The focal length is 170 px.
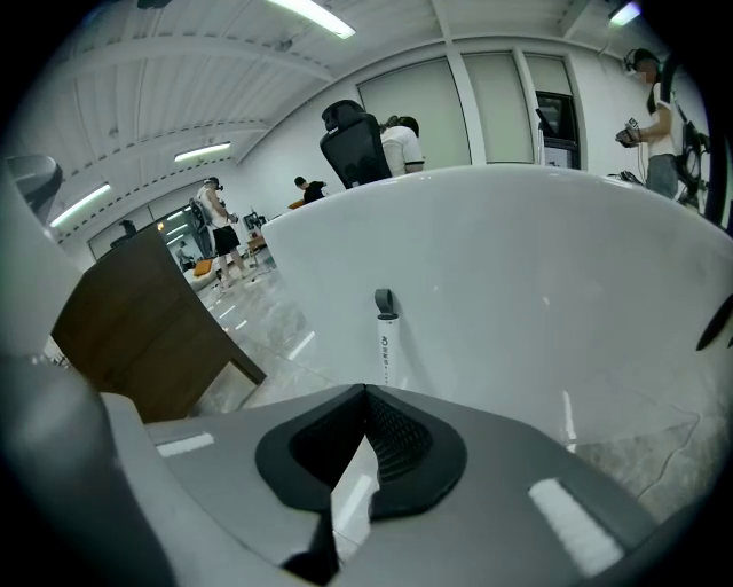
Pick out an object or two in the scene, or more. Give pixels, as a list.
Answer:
- bathtub (538, 274)

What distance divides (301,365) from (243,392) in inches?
12.53

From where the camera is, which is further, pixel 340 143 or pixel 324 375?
pixel 340 143

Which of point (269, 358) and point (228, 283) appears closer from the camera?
point (269, 358)

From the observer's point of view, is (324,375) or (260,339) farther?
(260,339)

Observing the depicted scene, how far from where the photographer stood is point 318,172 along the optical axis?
304.2 cm

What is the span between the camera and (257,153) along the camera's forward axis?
10.445ft

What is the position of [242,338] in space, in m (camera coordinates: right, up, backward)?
(-0.832, -0.281, -0.984)

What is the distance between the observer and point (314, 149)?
276.0 centimetres

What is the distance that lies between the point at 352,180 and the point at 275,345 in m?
1.103

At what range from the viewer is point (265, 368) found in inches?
28.83

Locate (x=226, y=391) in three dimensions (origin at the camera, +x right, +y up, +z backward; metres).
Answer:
(-0.697, -0.469, -0.646)

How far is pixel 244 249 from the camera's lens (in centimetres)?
415.4

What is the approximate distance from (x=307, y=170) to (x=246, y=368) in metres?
3.967

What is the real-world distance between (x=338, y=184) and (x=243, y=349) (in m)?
3.355

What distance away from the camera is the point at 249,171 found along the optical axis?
359.7 cm

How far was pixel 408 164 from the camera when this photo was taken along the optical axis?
0.891 m

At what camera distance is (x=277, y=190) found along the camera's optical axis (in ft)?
12.068
